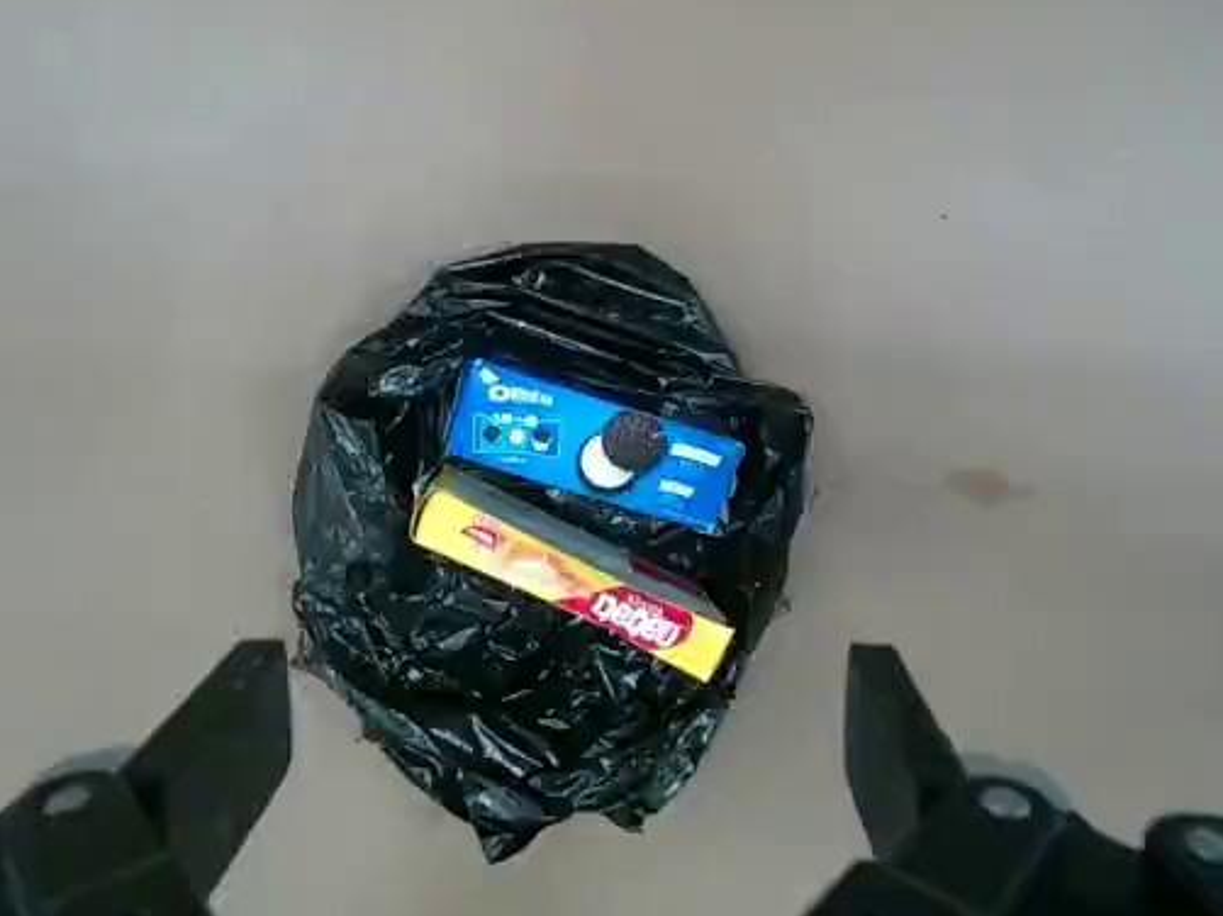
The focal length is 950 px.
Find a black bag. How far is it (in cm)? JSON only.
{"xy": [517, 715], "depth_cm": 63.5}
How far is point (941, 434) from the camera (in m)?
0.667
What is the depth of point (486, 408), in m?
0.574
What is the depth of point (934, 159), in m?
0.639
